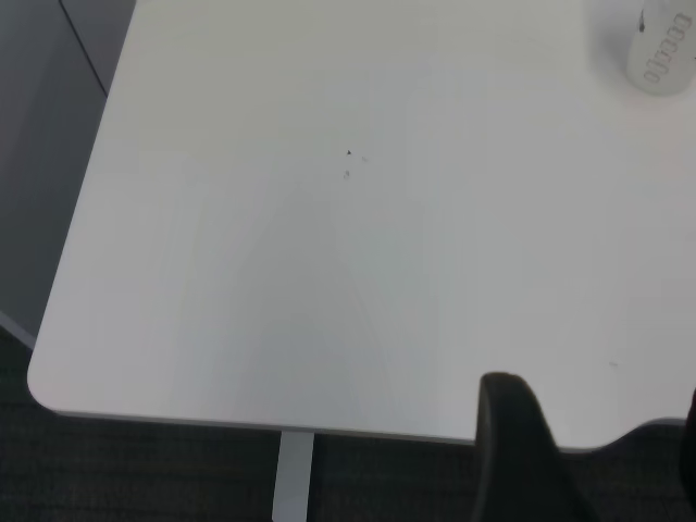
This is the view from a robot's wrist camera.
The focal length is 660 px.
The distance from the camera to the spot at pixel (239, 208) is 55.1cm.
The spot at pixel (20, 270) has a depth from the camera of 94.5cm.
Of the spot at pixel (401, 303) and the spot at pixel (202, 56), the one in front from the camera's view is the spot at pixel (401, 303).
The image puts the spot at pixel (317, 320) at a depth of 50.8cm.
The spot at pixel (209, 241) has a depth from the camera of 53.8cm.
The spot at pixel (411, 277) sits 52.2cm from the camera.
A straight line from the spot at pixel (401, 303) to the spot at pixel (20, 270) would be 66.6cm long.
